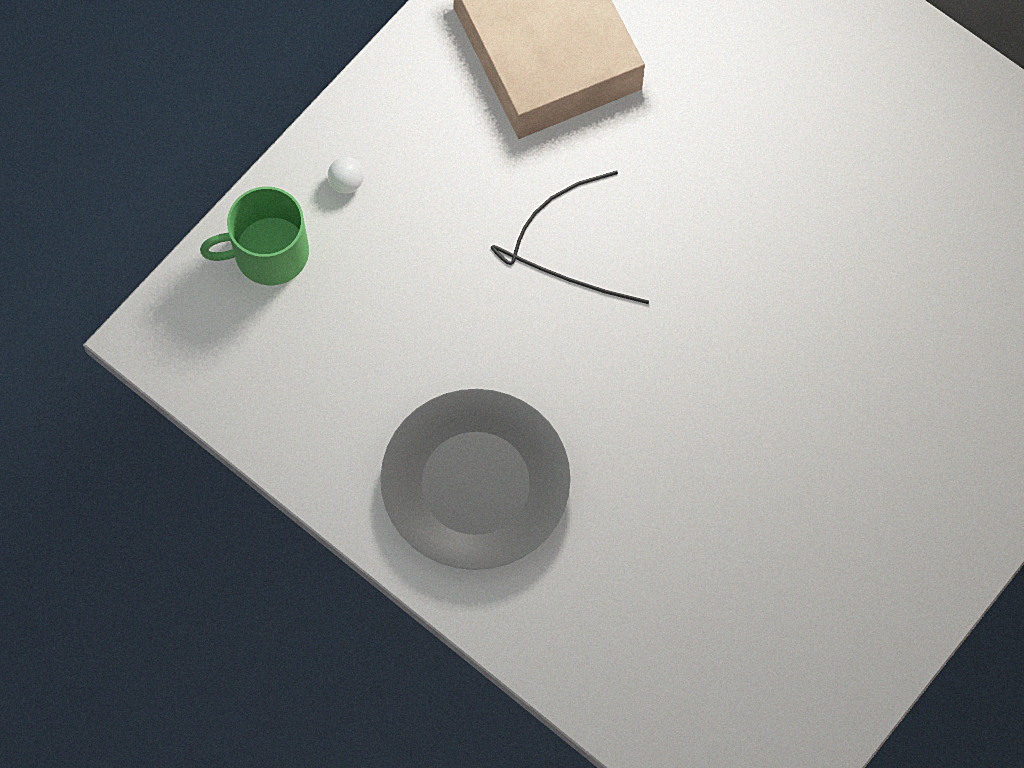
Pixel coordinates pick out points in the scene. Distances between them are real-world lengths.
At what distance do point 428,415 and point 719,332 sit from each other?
0.352 meters

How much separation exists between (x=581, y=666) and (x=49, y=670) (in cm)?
101.0

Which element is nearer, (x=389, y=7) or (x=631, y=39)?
(x=631, y=39)

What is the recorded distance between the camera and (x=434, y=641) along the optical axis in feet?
11.427

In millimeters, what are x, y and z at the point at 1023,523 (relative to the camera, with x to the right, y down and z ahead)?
(575, 157, 2818)

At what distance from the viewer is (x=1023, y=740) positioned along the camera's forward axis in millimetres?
3439

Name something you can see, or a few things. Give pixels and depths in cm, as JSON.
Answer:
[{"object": "ball", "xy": [345, 175], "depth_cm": 291.6}]

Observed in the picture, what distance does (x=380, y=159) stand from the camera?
2967 mm

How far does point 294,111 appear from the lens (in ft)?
12.331

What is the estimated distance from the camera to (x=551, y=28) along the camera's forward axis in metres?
2.953

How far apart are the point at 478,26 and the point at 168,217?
0.897 metres

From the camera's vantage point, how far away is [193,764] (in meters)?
3.423

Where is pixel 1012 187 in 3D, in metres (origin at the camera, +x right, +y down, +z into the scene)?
(0.591, -0.232, 2.958)

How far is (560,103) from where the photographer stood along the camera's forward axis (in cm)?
293.5

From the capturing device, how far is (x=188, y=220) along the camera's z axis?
145.57 inches

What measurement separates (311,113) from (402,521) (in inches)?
20.69

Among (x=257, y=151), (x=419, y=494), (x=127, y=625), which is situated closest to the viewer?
(x=419, y=494)

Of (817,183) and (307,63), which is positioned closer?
(817,183)
